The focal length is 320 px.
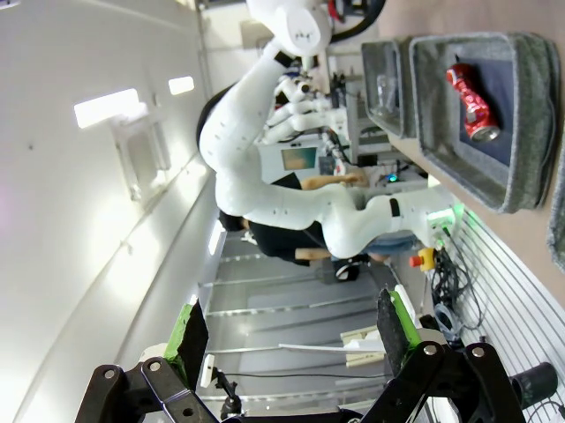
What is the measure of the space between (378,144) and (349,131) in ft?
1.547

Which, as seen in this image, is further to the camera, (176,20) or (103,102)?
(176,20)

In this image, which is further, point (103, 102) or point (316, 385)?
point (316, 385)

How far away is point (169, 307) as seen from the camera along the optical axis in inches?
119.71

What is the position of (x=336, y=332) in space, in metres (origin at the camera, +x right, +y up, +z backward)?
(0.669, -1.319, -3.584)

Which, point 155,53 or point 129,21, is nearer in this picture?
point 129,21

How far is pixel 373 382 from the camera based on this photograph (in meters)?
3.042

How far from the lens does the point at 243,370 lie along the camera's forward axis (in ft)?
10.847

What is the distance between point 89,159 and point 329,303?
3.165 metres

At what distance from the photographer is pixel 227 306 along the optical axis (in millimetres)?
4065

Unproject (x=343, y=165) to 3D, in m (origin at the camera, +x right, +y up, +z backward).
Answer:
(0.471, 0.404, -2.315)

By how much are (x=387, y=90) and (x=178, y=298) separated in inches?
121.43

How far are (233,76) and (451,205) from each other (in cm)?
508.5

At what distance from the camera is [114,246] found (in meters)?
2.291

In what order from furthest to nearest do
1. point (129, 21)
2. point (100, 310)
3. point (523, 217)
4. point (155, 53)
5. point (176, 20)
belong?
point (176, 20)
point (155, 53)
point (129, 21)
point (100, 310)
point (523, 217)

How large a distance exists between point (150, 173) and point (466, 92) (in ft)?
10.021

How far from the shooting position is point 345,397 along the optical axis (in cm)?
294.3

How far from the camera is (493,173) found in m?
0.429

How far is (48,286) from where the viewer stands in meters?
1.520

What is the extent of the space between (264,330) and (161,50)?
3.652m

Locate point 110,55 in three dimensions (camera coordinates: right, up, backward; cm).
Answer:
(-149.6, 145.8, -232.4)

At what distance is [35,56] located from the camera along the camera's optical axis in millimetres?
1421

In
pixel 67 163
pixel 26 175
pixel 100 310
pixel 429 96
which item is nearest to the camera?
pixel 429 96
